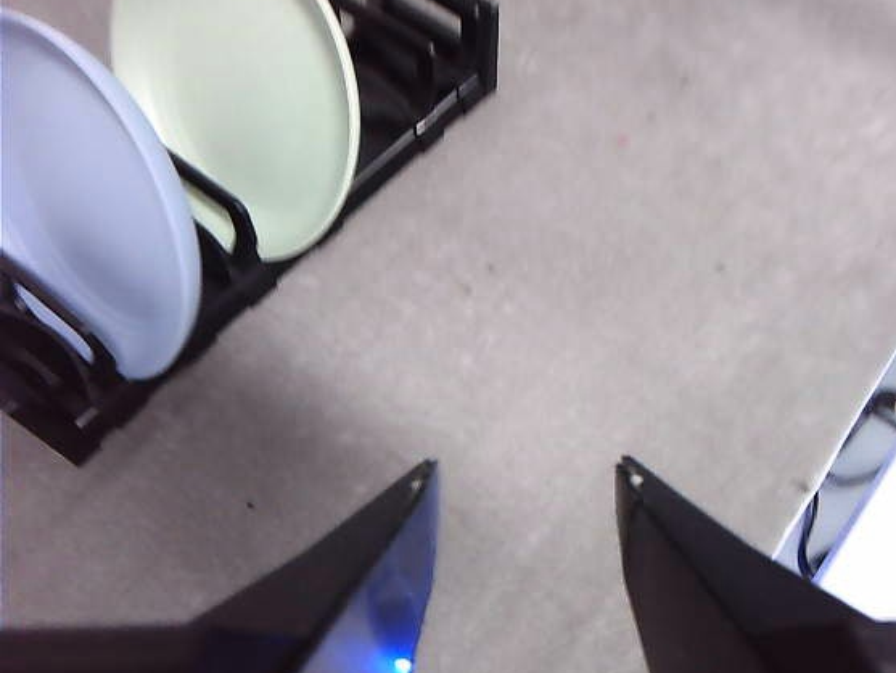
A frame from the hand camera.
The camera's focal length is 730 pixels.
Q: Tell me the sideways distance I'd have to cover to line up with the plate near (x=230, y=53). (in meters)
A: Looks like 0.181 m to the left.
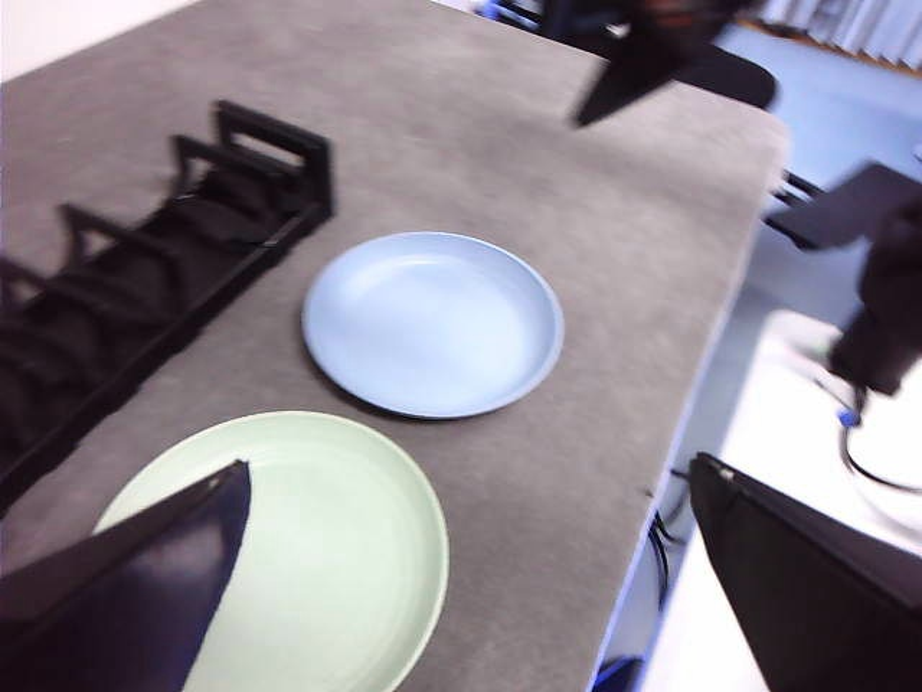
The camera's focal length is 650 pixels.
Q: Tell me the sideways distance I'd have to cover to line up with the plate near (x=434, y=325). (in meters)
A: Looks like 0.031 m to the left.
